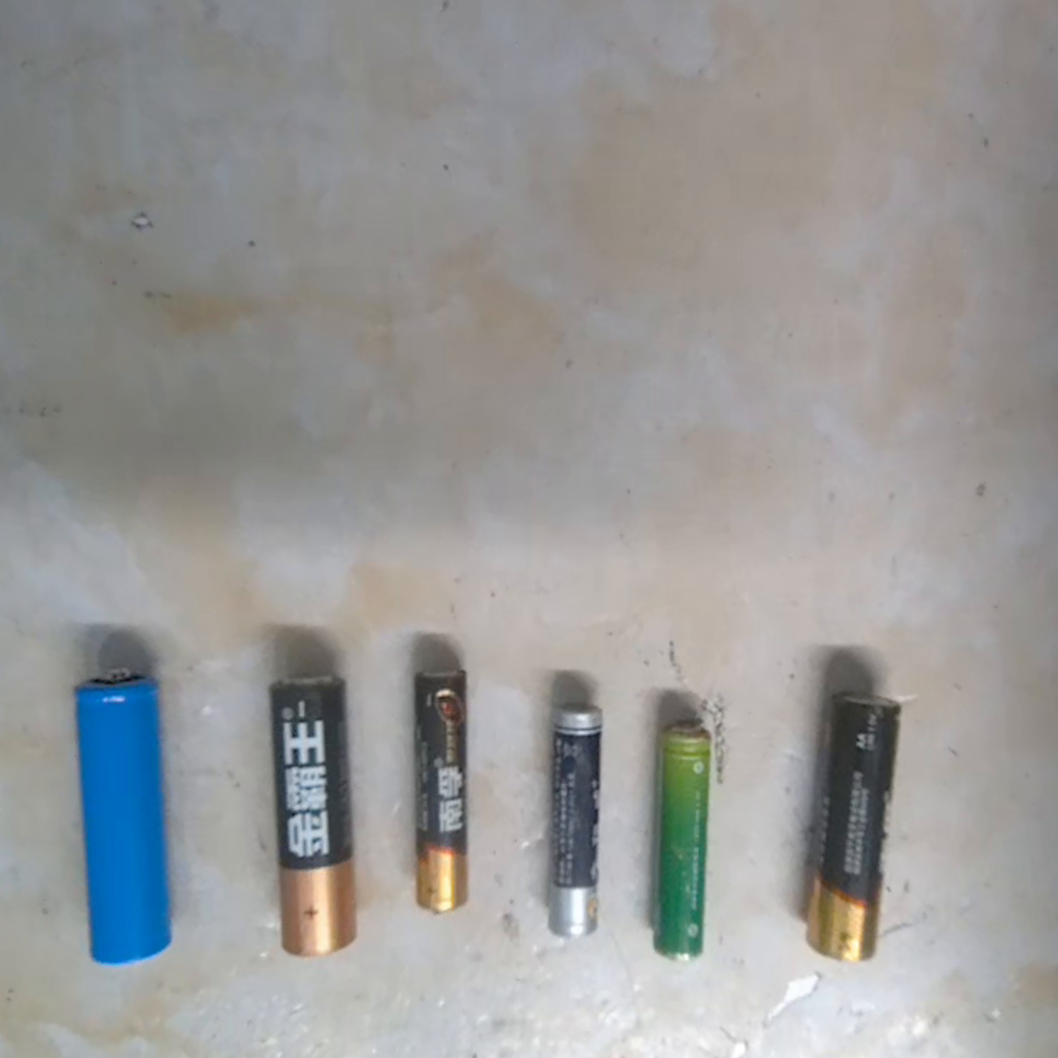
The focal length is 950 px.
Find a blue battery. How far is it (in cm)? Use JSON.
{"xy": [121, 717], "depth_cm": 17.1}
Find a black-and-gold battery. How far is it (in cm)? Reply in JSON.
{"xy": [443, 688], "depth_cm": 18.0}
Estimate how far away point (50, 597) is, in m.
0.180
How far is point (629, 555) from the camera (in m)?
0.190
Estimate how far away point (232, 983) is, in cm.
19.0
